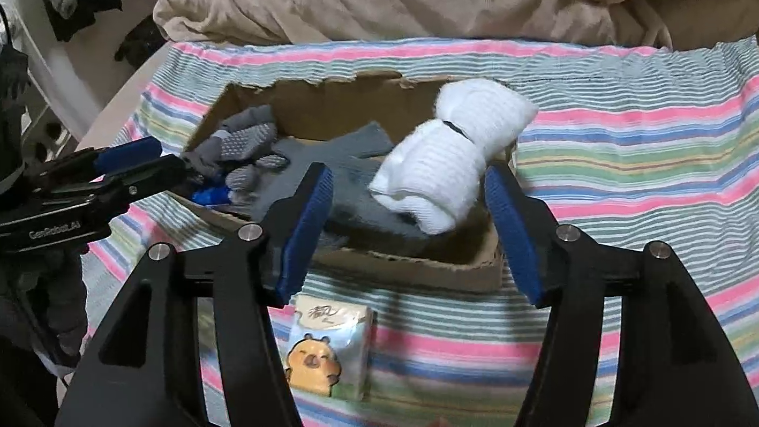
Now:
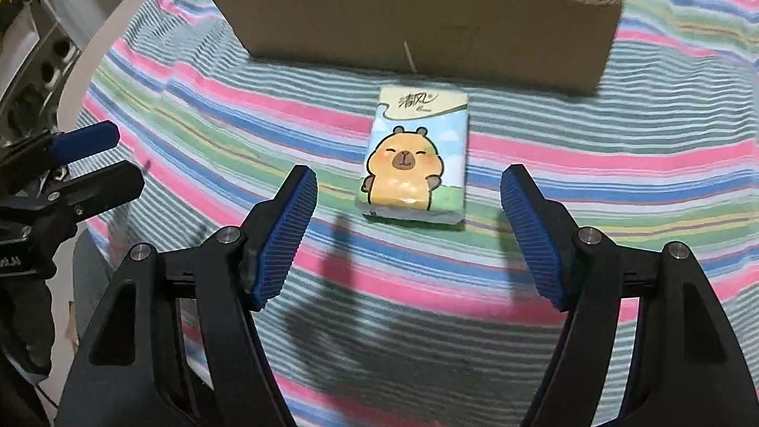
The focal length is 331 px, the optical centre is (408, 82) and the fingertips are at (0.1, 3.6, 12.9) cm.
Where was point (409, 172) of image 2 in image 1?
[315, 370]
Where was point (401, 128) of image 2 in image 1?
[310, 335]
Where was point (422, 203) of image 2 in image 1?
[325, 393]
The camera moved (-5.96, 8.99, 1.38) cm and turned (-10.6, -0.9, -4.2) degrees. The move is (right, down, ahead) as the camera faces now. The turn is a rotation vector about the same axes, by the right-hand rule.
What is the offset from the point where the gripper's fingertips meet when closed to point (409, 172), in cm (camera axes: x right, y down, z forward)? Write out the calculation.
Same point in image 1: (315, 370)
Lens distortion: too large to triangulate
Estimated depth ≈ 13.6 cm
Right of the camera = (x − centre x) × depth / focal length = (409 − 408) × 13.6 / 331 = 0.0 cm
Down from the camera = (y − centre y) × depth / focal length = (172 − 82) × 13.6 / 331 = 3.7 cm
From the fingertips = (right, down, depth) − fingertips = (0.0, 3.7, 13.6) − (0.1, 3.6, 12.9) = (-0.1, 0.1, 0.7) cm
Between the fingers? maybe
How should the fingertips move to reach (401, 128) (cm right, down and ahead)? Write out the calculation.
Same point in image 1: (310, 335)
Lens distortion: too large to triangulate
Estimated depth ≈ 15.1 cm
Right of the camera = (x − centre x) × depth / focal length = (401 − 408) × 15.1 / 331 = -0.3 cm
Down from the camera = (y − centre y) × depth / focal length = (128 − 82) × 15.1 / 331 = 2.1 cm
From the fingertips = (right, down, depth) − fingertips = (-0.3, 2.1, 15.1) − (0.1, 3.6, 12.9) = (-0.4, -1.5, 2.2) cm
Between the fingers? no
